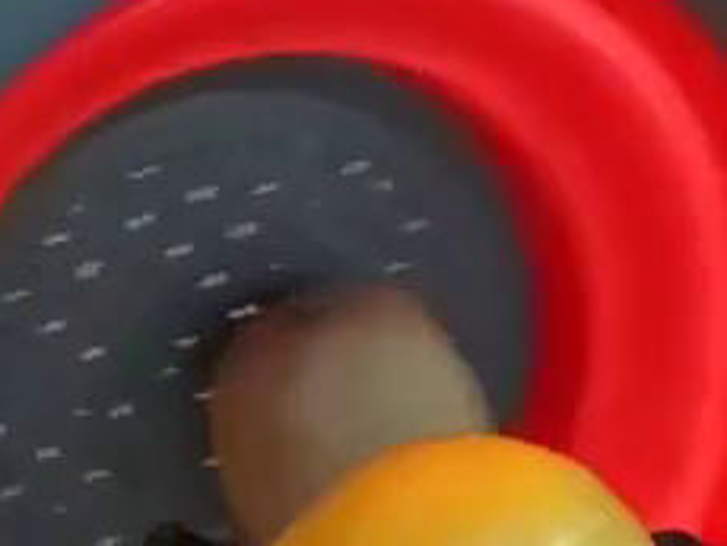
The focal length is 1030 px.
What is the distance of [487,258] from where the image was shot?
22.4 centimetres

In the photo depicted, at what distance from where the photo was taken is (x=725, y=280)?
199 mm

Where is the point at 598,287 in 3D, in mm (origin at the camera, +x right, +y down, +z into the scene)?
(49, 3, 215)

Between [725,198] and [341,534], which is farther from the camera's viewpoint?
[725,198]

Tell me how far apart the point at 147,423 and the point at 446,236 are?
0.240ft

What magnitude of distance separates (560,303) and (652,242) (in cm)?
2.8

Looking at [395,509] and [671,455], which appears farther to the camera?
[671,455]

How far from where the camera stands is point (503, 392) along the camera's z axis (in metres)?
0.23

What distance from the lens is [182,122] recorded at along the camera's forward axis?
0.19 meters

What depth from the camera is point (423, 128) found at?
0.21 metres

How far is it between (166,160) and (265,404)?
0.155ft

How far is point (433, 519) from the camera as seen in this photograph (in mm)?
87

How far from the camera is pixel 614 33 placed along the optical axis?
167 mm

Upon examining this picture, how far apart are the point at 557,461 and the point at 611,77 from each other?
0.10 meters

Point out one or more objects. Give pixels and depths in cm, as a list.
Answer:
- bowl (665,188): 19.4 cm
- kiwi (344,382): 17.6 cm

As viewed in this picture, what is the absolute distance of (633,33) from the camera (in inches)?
6.52

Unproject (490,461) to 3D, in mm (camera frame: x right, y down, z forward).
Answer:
(12, 17, 93)

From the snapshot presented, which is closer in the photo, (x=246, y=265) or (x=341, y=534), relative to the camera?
(x=341, y=534)
